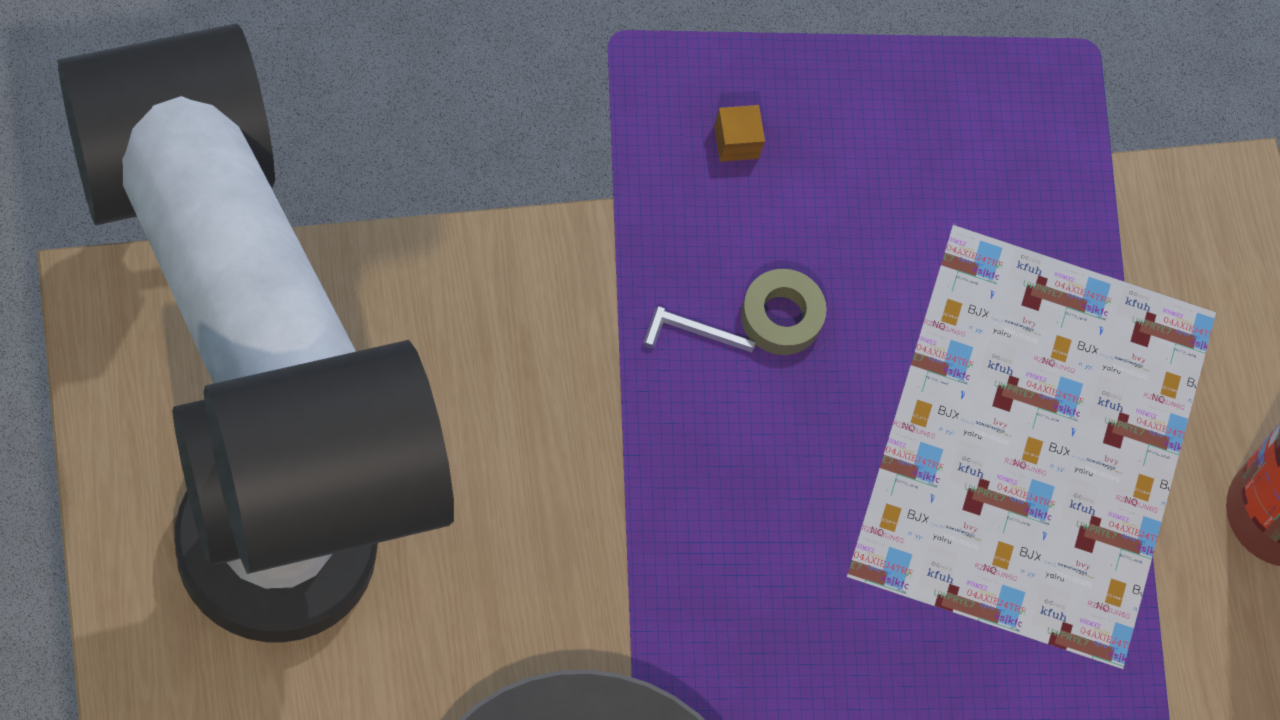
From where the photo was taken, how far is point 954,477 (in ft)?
7.67

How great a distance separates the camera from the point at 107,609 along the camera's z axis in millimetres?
2229

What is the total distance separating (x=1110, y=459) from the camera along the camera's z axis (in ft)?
7.73

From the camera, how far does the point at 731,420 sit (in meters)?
2.33

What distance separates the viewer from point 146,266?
7.640ft

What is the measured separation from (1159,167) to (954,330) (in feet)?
0.72

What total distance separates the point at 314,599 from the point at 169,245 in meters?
0.39

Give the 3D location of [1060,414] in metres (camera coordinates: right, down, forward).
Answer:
(0.313, 0.041, 2.365)

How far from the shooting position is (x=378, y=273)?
2.35 m

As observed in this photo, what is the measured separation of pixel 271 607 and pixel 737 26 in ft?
3.78

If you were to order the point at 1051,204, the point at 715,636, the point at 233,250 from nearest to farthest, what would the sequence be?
the point at 233,250 < the point at 715,636 < the point at 1051,204

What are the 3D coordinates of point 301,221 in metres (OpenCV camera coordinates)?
(-0.324, -0.133, 3.048)

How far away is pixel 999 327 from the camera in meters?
2.39

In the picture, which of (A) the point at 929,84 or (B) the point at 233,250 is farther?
(A) the point at 929,84

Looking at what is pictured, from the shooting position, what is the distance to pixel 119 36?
10.168 feet

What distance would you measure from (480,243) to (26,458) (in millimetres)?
740

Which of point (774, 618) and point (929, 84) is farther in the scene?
point (929, 84)

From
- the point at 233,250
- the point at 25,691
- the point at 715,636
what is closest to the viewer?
the point at 233,250

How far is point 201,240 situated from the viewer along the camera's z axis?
188.9cm

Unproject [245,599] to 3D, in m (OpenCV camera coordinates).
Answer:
(-0.274, 0.166, 2.207)

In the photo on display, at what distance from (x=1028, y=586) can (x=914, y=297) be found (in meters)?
0.24

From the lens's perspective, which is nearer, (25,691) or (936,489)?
(936,489)

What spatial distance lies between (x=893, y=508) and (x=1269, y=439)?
0.900 feet
